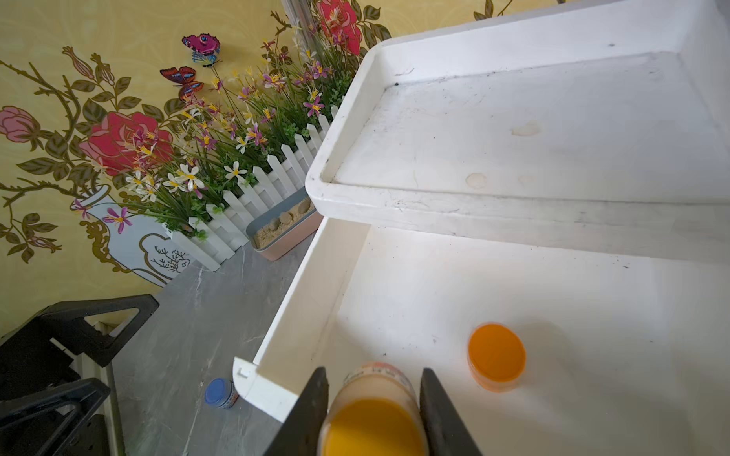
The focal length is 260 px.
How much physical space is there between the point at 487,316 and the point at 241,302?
422mm

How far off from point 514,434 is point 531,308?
3.11 inches

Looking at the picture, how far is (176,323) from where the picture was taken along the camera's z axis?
48.7 centimetres

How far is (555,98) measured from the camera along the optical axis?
0.207 metres

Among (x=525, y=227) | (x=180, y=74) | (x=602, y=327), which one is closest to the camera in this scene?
(x=525, y=227)

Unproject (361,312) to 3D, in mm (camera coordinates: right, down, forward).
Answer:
(-3, 70, 234)

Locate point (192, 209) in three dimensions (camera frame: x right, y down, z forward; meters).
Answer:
(-0.309, -0.031, 0.478)

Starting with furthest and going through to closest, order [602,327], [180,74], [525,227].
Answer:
[180,74] > [602,327] > [525,227]

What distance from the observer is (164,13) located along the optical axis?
45.8 cm

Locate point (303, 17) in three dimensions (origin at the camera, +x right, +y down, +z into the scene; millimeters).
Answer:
(-132, -426, 579)

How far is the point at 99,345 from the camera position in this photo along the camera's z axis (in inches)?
9.91

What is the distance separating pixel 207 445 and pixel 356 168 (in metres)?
0.392

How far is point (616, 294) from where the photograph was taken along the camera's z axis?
183 millimetres

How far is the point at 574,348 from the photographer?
175 millimetres

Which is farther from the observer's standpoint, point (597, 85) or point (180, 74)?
point (180, 74)

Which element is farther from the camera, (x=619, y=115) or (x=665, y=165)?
(x=619, y=115)

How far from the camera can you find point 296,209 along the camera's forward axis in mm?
543

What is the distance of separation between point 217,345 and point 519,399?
1.446ft

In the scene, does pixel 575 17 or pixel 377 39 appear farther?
pixel 377 39

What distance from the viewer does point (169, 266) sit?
1.980 feet

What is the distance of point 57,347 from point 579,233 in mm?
413

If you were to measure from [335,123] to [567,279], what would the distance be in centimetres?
22.5

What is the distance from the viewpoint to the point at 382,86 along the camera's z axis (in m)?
0.290
